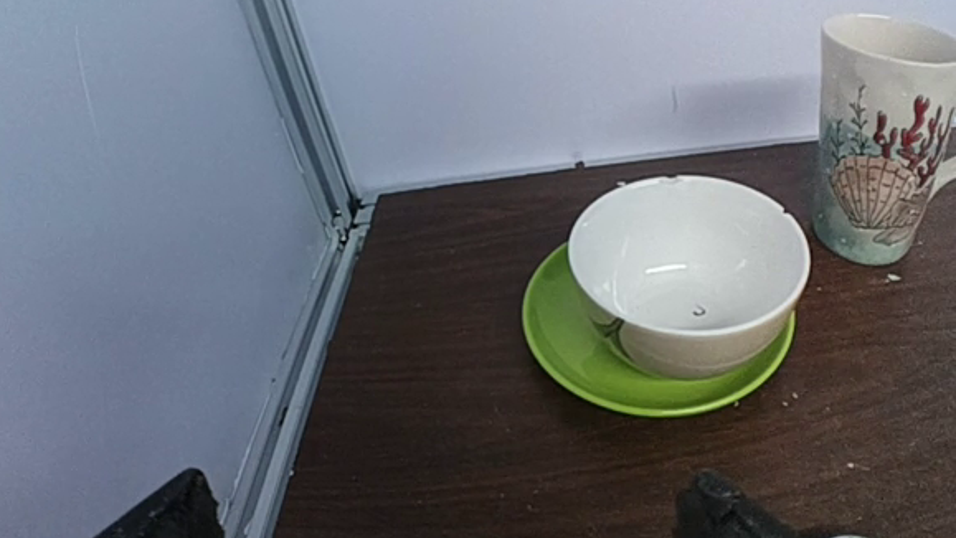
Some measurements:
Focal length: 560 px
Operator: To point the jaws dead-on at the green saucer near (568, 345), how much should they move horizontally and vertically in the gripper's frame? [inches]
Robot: Right 2.6 in, then down 3.6 in.
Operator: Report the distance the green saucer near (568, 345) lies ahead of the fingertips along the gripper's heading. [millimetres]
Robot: About 171 mm.
